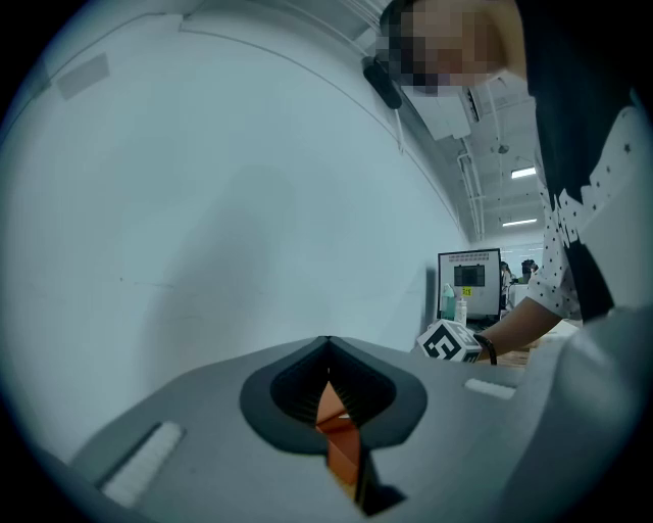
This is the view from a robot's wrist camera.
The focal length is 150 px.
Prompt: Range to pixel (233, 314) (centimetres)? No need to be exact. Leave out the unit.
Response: 32

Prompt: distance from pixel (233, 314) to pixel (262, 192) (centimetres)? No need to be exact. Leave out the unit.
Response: 32

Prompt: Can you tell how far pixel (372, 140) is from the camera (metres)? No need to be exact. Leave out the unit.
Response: 0.76

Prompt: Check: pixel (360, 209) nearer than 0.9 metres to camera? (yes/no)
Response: Yes

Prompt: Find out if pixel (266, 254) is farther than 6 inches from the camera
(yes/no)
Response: Yes

